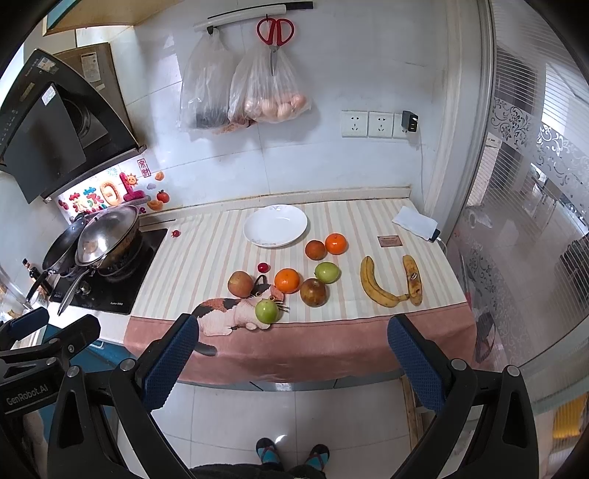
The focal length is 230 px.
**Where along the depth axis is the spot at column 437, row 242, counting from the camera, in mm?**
637 mm or so.

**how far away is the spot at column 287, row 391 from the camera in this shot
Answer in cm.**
105.4 cm from the camera.

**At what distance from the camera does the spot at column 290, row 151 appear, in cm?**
Looks like 70.6 cm.

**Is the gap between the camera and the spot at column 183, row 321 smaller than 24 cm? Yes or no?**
yes

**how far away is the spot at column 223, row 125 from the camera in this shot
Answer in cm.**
Close to 55.0 cm.

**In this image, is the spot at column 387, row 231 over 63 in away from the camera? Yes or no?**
no

